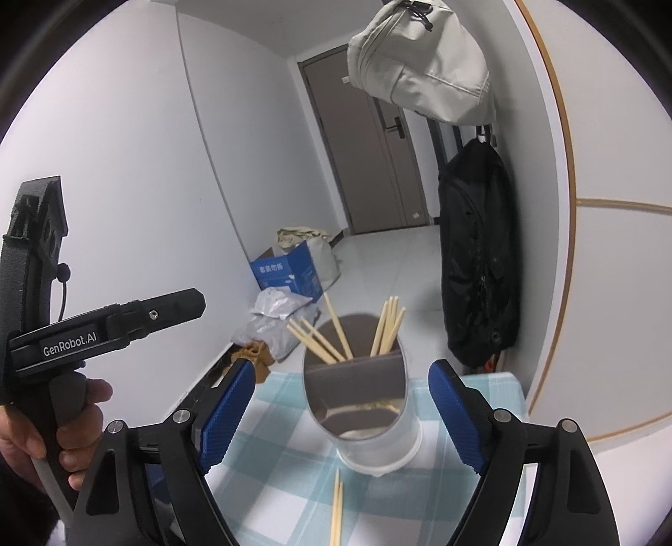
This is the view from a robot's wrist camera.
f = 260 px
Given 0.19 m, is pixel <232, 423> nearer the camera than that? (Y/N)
Y
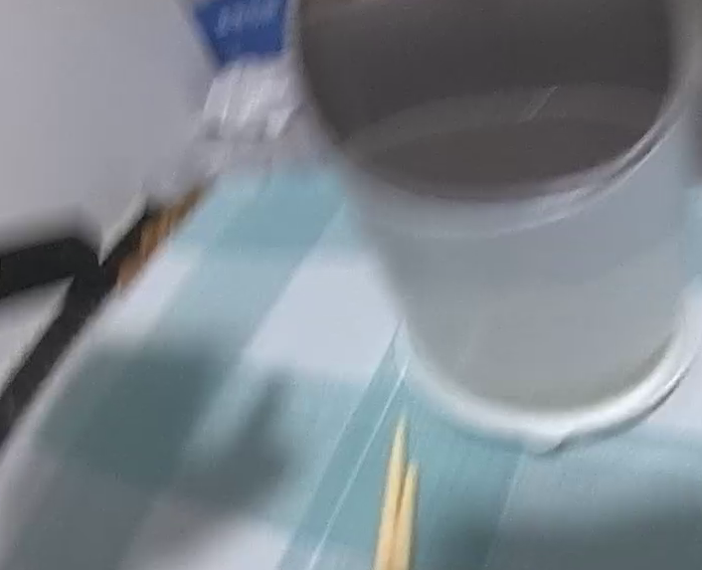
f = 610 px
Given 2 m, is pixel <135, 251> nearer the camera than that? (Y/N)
Y
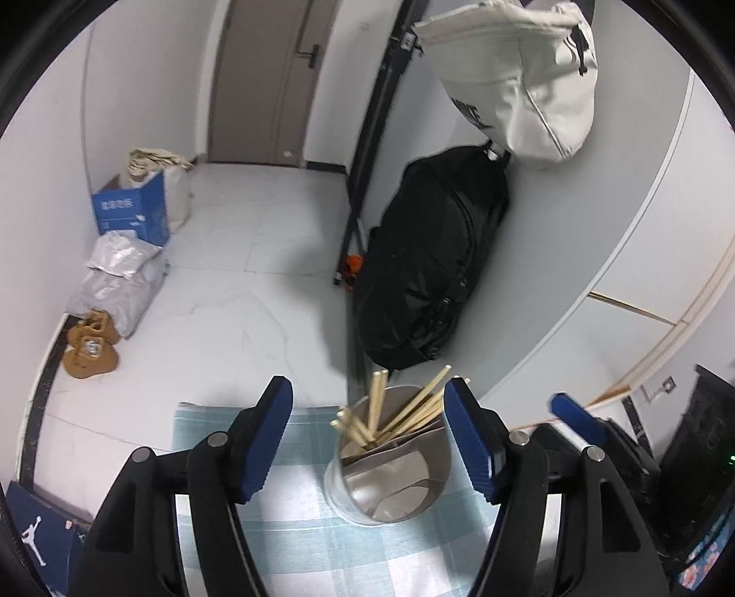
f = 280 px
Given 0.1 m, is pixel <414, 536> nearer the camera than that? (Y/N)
N
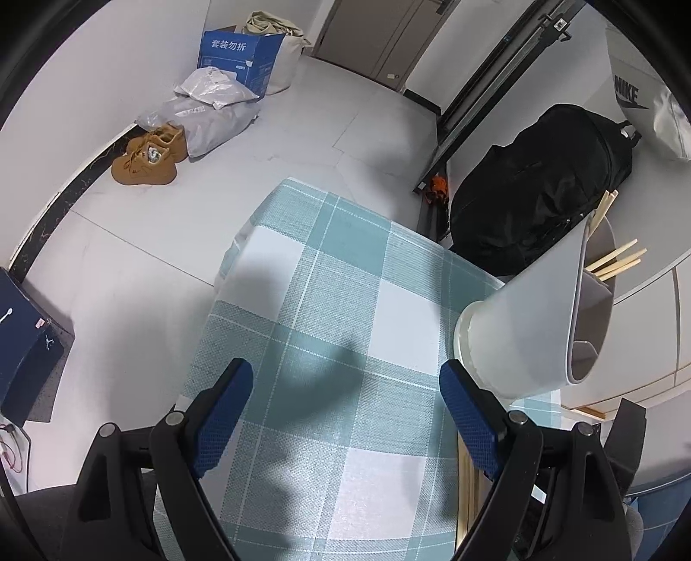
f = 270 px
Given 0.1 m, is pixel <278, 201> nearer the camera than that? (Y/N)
N
